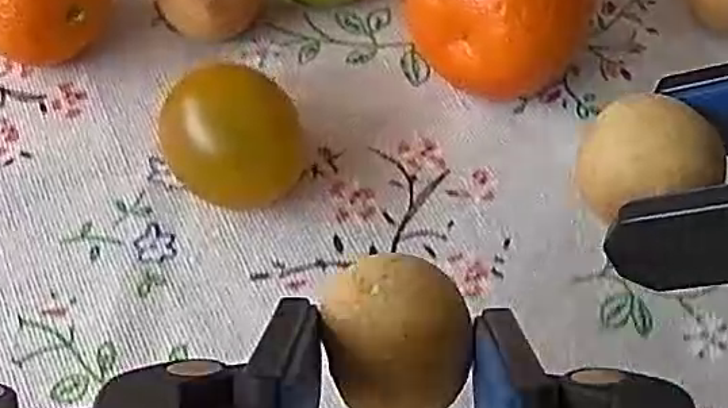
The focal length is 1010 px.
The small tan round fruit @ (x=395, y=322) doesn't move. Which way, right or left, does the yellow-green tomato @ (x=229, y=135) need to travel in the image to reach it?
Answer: right
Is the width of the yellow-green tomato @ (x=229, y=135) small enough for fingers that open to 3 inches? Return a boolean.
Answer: true
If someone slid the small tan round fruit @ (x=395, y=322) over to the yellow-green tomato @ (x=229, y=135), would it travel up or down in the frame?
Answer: up
